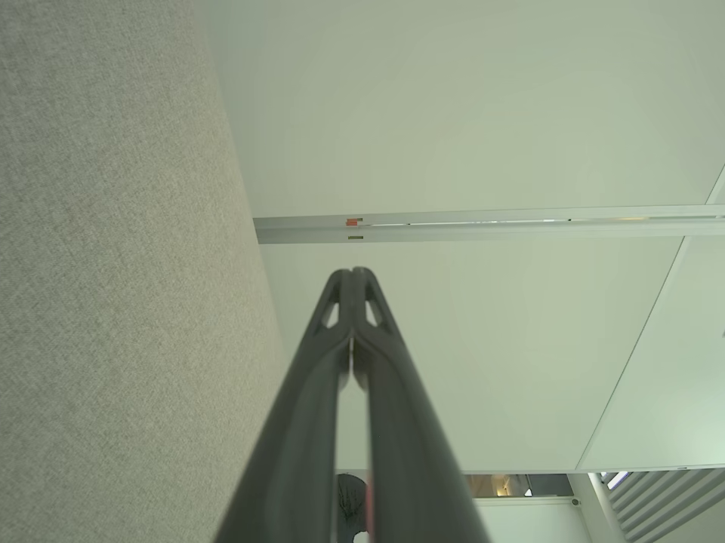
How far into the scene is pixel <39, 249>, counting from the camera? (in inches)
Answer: 6.1
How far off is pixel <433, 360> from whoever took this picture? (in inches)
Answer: 40.3
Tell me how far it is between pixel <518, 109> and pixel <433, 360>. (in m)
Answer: 0.650
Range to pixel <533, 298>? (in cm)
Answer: 89.9
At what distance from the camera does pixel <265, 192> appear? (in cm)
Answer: 77.1
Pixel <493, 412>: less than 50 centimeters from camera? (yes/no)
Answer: No.
